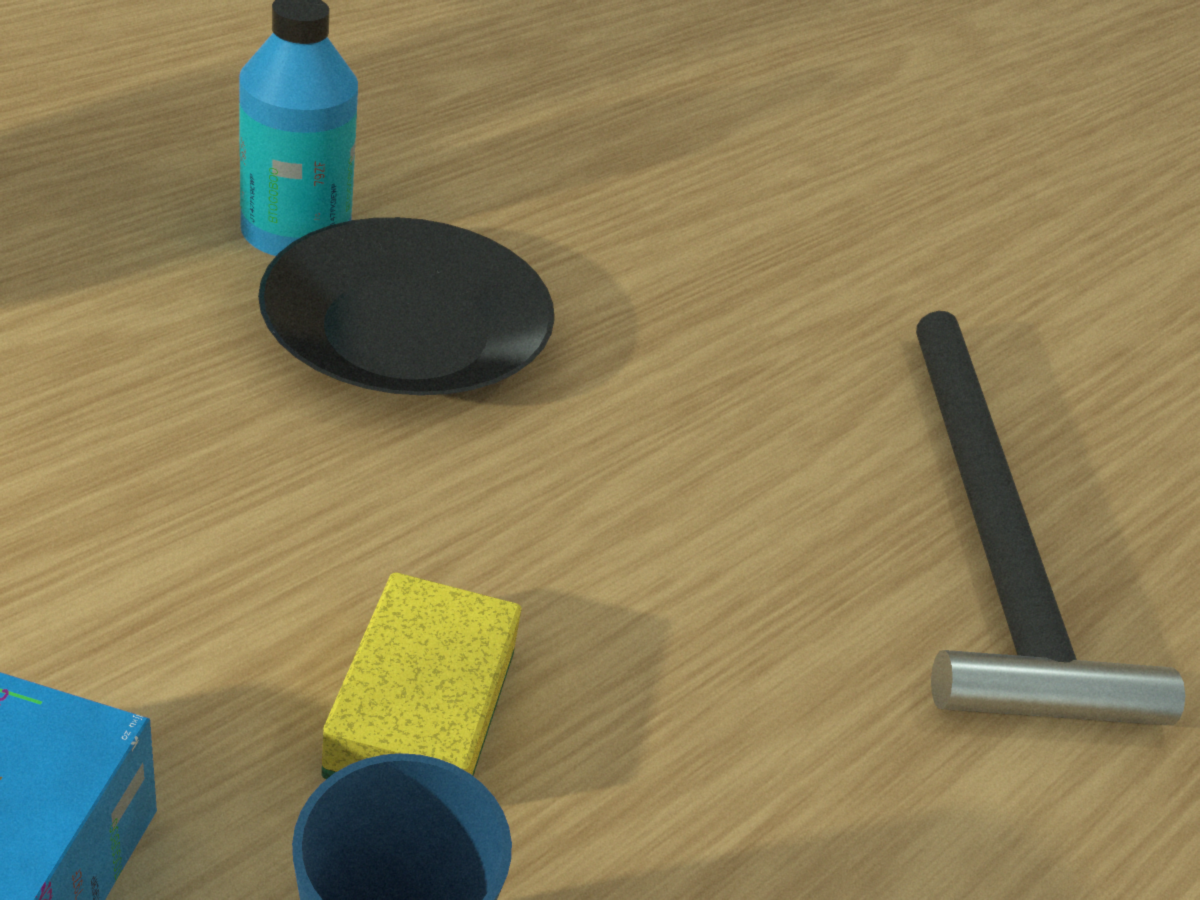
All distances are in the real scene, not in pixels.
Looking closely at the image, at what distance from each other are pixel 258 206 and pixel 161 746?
0.351 metres

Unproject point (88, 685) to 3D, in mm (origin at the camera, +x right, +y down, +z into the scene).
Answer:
(-211, 97, 617)

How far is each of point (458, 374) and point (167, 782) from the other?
283mm

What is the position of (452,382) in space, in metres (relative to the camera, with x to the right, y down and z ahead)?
(-0.077, -0.035, 0.779)

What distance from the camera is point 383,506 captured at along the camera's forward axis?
721 mm

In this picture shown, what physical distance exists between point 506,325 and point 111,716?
0.356 meters

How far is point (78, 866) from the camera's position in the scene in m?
0.510

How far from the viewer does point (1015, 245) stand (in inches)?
39.04

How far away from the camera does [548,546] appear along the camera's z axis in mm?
718

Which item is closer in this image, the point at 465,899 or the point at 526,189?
the point at 465,899

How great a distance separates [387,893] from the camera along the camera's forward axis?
54.0 centimetres

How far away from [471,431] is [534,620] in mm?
130

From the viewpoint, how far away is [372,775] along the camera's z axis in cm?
50.1

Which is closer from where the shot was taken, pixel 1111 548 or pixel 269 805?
pixel 269 805

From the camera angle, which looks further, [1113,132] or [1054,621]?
[1113,132]

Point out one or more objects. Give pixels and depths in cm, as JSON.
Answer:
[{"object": "bottle", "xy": [296, 130], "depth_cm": 80.2}, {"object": "hammer", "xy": [1021, 581], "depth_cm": 71.6}]

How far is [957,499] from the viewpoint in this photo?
79.0 cm

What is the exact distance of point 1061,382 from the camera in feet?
2.899
